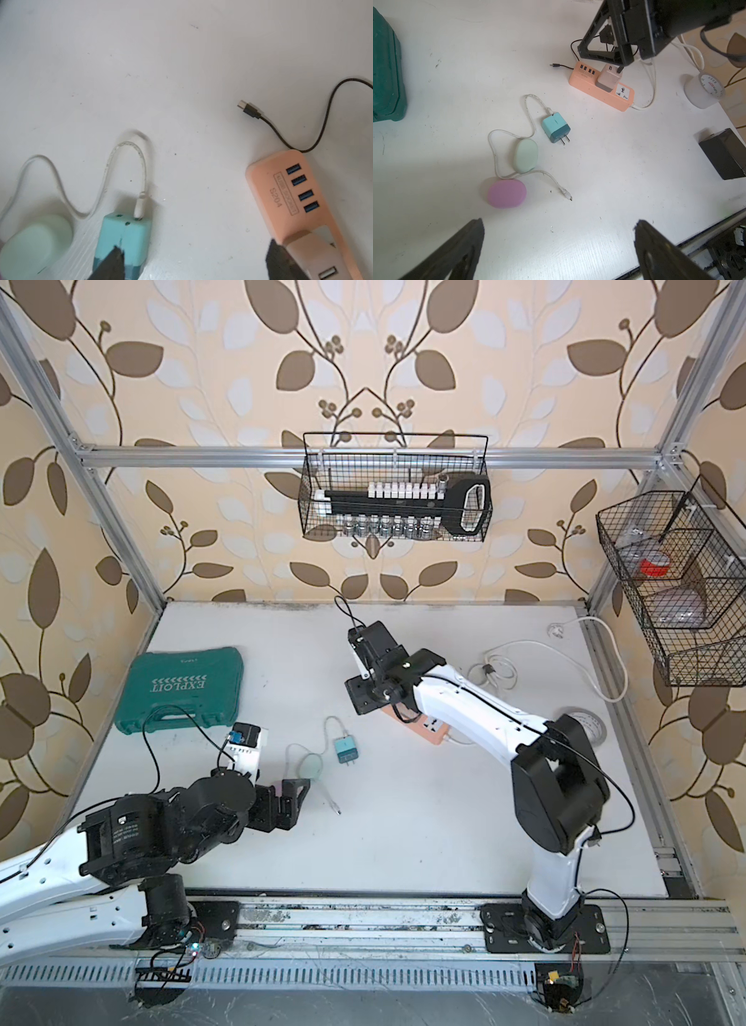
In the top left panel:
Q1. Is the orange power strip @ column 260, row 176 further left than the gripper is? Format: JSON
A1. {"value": false}

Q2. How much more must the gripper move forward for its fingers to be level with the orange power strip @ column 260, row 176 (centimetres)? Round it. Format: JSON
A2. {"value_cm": 10}

